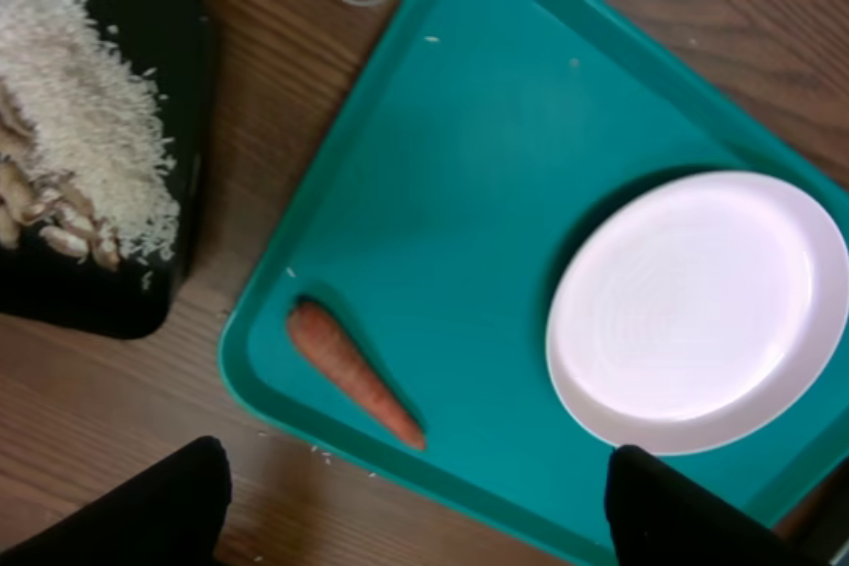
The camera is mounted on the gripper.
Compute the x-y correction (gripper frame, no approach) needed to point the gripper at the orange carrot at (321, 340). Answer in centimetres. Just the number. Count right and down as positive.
[-5.6, 8.5]
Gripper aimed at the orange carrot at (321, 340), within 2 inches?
No
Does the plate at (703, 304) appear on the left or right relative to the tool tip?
right
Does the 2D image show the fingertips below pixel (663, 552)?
No
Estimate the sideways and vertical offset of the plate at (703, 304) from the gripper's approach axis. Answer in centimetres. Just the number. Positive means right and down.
[18.0, 8.1]
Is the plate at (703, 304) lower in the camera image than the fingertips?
No
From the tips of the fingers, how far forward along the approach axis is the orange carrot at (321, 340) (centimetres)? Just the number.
17.7
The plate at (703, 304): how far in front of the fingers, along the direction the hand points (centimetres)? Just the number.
21.4
